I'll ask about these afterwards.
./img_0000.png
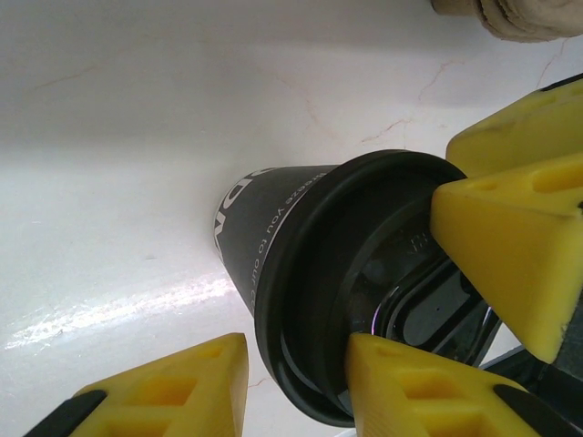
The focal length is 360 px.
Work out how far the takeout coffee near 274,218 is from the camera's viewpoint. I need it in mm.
109 mm.
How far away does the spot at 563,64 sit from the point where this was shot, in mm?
300 mm.
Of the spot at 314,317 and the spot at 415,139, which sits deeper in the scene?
The spot at 415,139.
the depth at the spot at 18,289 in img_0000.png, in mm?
158 mm.
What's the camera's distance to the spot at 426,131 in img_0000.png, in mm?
247 mm.
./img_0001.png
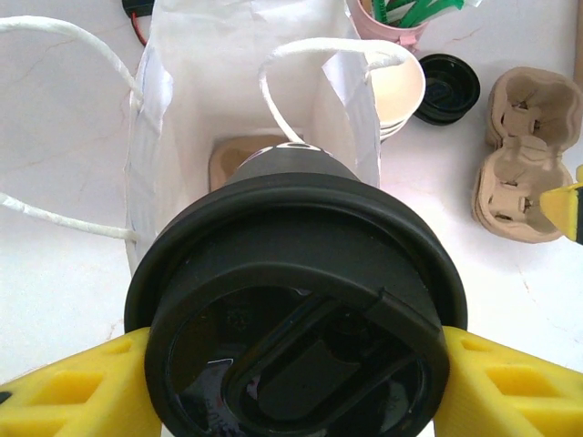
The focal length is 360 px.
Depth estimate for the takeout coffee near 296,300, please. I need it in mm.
73 mm.
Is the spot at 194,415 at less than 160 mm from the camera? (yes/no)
Yes.
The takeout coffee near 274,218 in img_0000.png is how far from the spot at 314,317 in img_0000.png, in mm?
34 mm.
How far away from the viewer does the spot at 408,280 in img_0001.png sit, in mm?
74 mm.
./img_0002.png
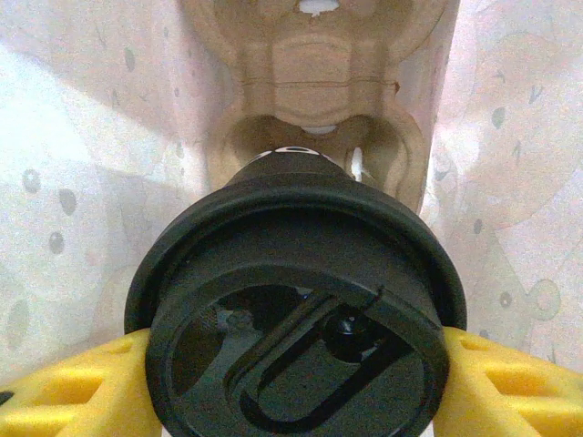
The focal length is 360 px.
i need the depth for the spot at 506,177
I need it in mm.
122 mm.
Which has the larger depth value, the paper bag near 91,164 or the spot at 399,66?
The spot at 399,66.
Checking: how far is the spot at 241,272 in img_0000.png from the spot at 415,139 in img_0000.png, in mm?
173 mm.
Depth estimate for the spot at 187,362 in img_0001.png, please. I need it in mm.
77 mm.
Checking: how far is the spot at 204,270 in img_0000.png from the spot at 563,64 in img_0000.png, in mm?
336 mm.
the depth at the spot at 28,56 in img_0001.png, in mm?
480 mm.
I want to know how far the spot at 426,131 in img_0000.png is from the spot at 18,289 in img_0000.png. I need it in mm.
250 mm.
